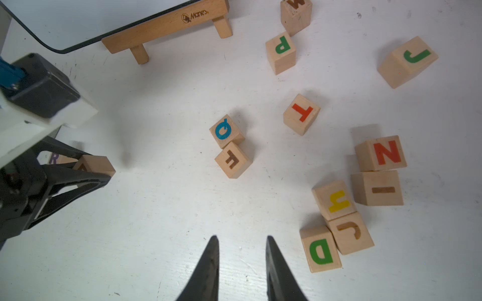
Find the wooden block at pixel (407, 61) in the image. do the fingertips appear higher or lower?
lower
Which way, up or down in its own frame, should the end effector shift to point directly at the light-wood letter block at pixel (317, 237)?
down
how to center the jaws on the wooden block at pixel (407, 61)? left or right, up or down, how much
right 16.5 centimeters / up 8.7 centimeters
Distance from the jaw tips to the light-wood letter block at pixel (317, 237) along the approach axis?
4.9 centimeters
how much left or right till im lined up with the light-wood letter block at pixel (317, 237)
right 7.1 centimeters
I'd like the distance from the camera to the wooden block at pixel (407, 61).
17.0 centimeters
